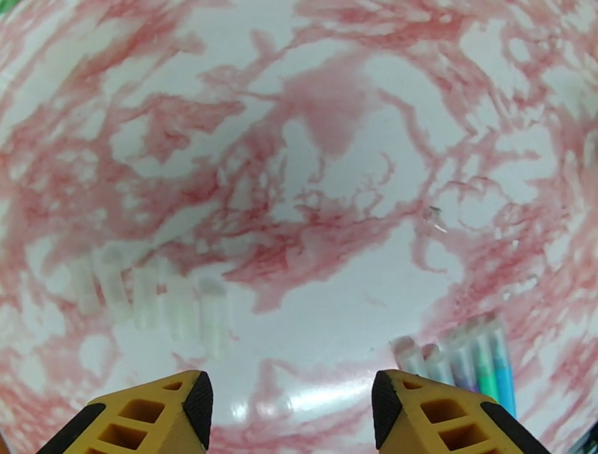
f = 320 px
Along the viewing axis, pixel column 454, row 241 lies beyond pixel column 148, row 410 by 10.9 centimeters.
Pixel column 528, row 67 appears at a camera distance of 17.9 centimeters.
Measured from the camera, pixel column 517, row 181 is 17.9 centimeters away.
The distance between the camera and pixel column 537, row 124 comes out to 17.9 centimeters.
The camera sees pixel column 267, row 377 at a depth of 17.6 centimeters.
